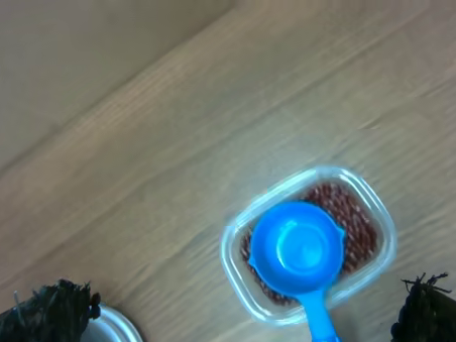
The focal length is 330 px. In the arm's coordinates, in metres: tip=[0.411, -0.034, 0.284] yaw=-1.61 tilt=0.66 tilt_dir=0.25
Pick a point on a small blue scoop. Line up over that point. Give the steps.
Small blue scoop: at (297, 236)
Where the gripper would land: (301, 262)
Gap right in the picture ≈ -0.004 m
Gap up in the picture ≈ 0.026 m
Picture right, in the arm's axes = (cos(yaw), sin(yaw)) = (cos(-1.61), sin(-1.61)) = (-0.039, -0.999)
Picture up, in the arm's axes = (-sin(yaw), cos(yaw)) = (0.999, -0.039)
Move = gap right · picture right + gap up · picture up = -0.004 · (-0.039, -0.999) + 0.026 · (0.999, -0.039) = (0.026, 0.003) m
Target = tip + move = (0.411, -0.034) + (0.026, 0.003) = (0.437, -0.031) m
Distance to move = √(0.026² + 0.003²) = 0.026 m
Already lined up (within 0.02 m)? 0.026 ≥ 0.02, so no
